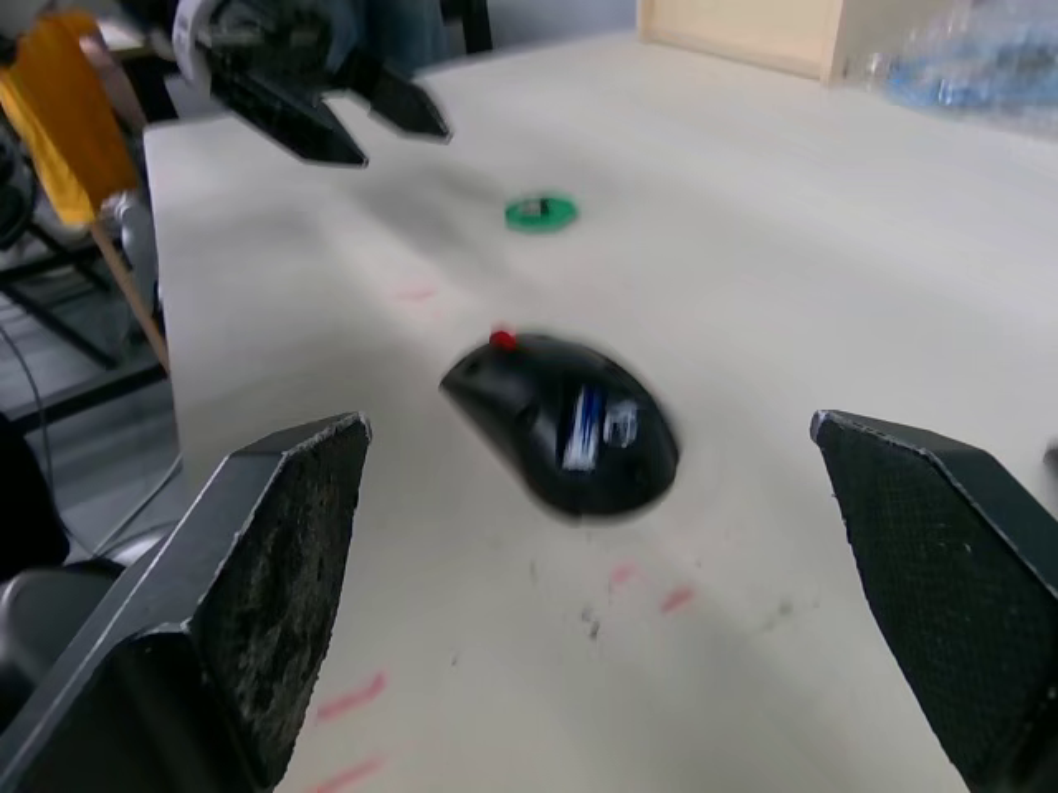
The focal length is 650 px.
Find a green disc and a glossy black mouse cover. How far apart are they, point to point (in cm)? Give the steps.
Green disc: pixel (538, 213), depth ≈ 41.7 cm
Glossy black mouse cover: pixel (586, 436), depth ≈ 22.7 cm
Offset across the image ≈ 13.0 cm
Depth offset = 41.7 − 22.7 = 19.0 cm
Distance = √(offset across the image² + depth offset²) = √(13.0² + 19.0²) = 23.0 cm
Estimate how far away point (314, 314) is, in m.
0.35
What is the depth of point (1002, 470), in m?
0.07
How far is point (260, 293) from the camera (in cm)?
38.1
